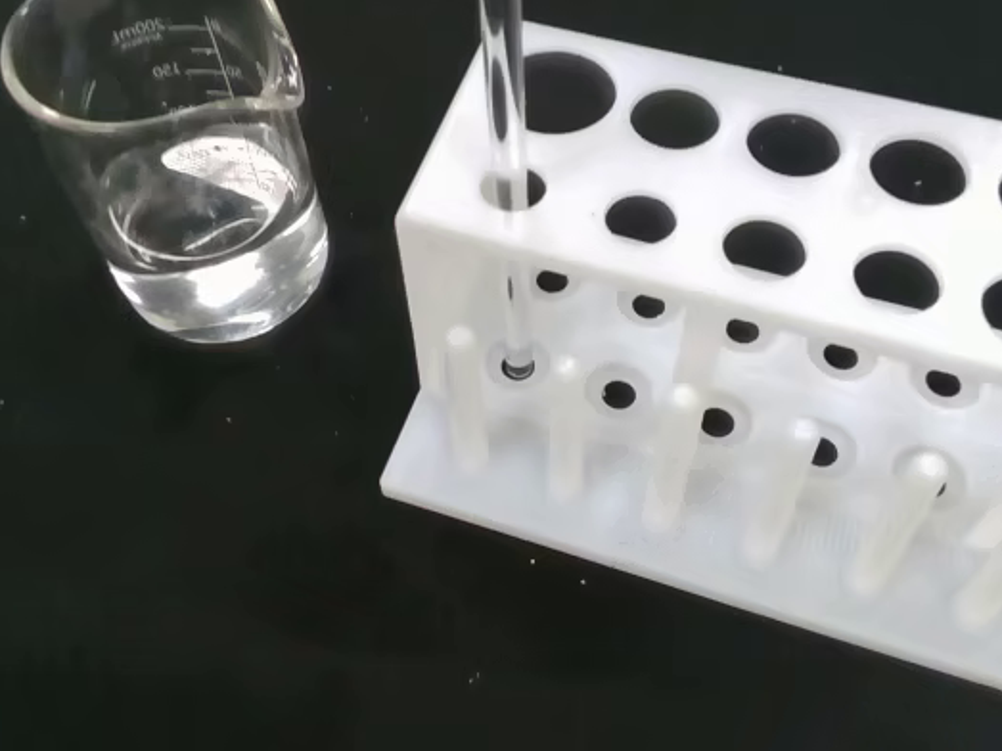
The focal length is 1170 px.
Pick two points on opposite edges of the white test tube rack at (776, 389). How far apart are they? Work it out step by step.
Actual size ~ 13.3 cm
Opposite edges: (719, 600), (833, 86)
Size in the image = sqrt((833 - 719)**2 + (600 - 86)**2) = 526 px
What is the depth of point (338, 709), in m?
0.292
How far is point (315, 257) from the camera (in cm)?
35.3
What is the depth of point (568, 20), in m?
0.427
